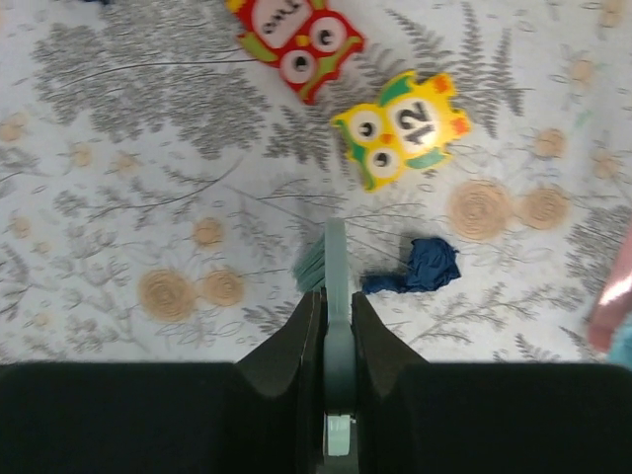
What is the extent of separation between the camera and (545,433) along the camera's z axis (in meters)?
0.030

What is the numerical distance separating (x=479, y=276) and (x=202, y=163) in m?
0.192

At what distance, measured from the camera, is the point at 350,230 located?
0.273 meters

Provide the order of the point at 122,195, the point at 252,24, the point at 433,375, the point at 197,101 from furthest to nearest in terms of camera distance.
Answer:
1. the point at 122,195
2. the point at 197,101
3. the point at 252,24
4. the point at 433,375

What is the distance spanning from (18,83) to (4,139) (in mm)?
37

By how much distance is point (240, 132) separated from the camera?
26.5cm

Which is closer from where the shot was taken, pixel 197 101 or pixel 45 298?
pixel 197 101

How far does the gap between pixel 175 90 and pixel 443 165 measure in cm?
17.0

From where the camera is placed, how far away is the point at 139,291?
0.300 m

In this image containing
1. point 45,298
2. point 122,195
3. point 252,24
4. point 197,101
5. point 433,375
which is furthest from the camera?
point 45,298

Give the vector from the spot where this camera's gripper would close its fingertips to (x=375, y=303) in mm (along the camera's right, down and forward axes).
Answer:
(32, 24, 135)

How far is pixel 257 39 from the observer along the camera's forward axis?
23.4 cm

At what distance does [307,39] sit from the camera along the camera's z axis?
231mm

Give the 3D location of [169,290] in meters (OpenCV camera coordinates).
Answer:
(-0.100, 0.037, 0.297)

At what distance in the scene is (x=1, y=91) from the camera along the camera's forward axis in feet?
0.901

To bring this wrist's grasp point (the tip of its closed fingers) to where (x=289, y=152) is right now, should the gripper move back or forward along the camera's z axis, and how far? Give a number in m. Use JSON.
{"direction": "forward", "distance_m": 0.116}

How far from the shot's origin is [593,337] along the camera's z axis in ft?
0.896

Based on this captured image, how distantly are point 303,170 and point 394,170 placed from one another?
5.8cm

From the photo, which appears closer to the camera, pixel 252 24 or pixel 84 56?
pixel 252 24

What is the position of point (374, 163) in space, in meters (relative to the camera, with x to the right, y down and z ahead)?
(0.034, -0.042, 0.243)

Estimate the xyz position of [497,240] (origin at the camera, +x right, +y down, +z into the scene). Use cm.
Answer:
(11.6, 0.2, 26.5)

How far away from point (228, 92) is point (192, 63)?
27mm

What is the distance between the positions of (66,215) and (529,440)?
12.55 inches

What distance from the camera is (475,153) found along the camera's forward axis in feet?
0.830

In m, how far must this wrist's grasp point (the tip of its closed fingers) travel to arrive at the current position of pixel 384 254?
0.131

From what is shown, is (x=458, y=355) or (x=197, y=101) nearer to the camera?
(x=197, y=101)

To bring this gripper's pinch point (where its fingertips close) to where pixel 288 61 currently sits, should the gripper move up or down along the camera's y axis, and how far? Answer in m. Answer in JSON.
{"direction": "up", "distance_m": 0.117}
